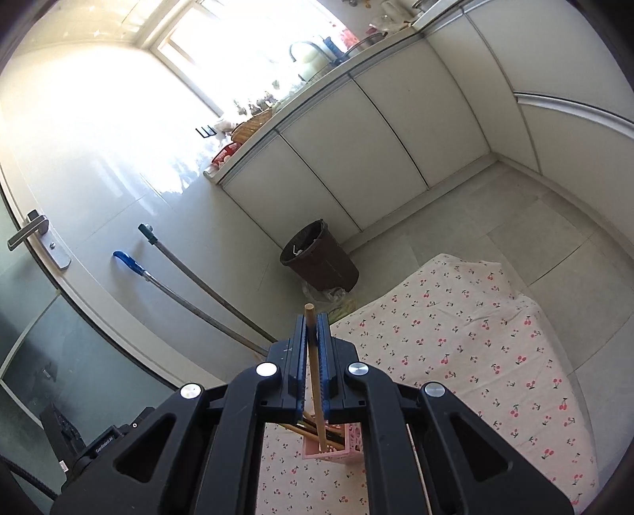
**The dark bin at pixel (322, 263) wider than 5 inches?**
yes

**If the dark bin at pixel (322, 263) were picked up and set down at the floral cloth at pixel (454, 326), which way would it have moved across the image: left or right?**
right

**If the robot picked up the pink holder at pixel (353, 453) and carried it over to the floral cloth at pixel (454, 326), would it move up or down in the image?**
up

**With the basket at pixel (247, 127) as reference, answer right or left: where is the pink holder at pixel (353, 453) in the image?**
right

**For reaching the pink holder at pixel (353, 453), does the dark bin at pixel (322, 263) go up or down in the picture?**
down

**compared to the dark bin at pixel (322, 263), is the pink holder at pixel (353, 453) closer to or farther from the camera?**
closer

